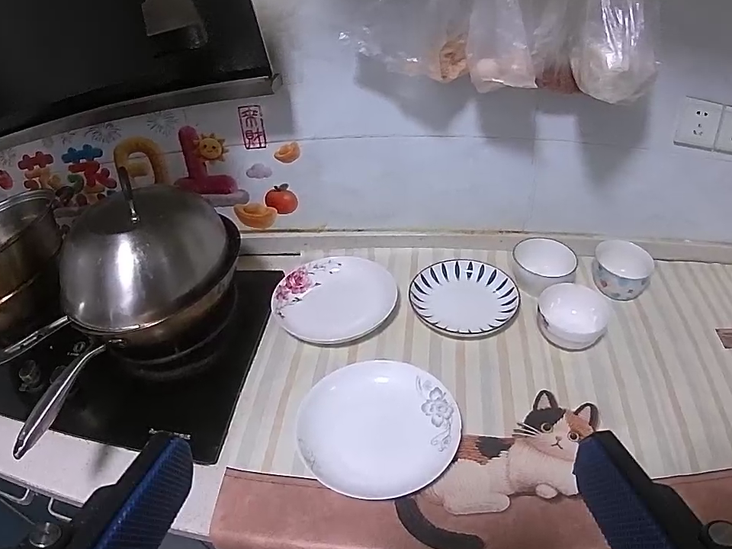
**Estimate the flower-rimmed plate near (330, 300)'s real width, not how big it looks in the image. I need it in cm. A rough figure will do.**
About 21 cm.

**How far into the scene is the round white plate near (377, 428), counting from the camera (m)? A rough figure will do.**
Maybe 0.59 m.

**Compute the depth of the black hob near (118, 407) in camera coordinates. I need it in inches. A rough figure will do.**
24 in.

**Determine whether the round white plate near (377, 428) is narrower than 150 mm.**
no

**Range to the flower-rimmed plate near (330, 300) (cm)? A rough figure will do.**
78 cm or so.

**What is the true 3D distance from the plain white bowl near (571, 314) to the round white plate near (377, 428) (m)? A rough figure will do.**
About 0.35 m apart.

